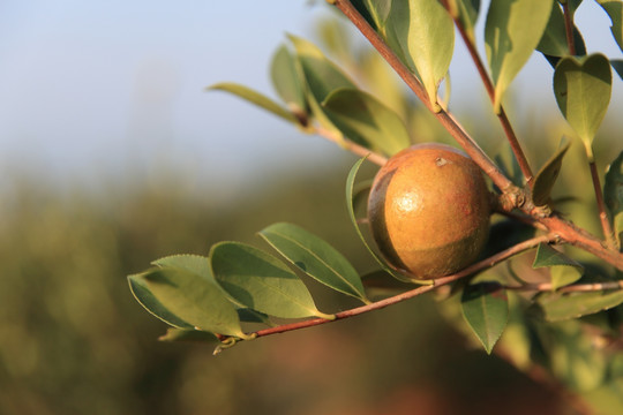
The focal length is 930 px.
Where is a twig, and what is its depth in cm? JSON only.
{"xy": [413, 292], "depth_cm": 25.8}
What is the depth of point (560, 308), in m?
0.306
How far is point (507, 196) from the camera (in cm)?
26.5
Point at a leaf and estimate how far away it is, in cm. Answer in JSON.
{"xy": [261, 281], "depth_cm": 25.6}
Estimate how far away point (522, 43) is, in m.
0.236
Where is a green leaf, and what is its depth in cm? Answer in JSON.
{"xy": [359, 231], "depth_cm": 25.2}
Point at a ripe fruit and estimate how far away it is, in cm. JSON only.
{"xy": [429, 210], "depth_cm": 25.8}
